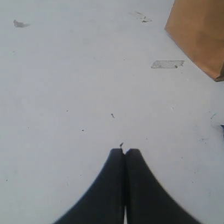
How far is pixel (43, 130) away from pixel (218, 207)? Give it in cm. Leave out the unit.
18.9

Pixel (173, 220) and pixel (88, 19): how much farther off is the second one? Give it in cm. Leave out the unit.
43.3

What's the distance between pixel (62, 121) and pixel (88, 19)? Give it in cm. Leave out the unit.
26.6

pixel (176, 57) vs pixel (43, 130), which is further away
pixel (176, 57)

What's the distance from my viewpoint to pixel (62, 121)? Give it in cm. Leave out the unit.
31.1

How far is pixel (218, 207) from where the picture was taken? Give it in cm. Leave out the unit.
23.7

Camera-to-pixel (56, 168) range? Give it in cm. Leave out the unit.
26.5

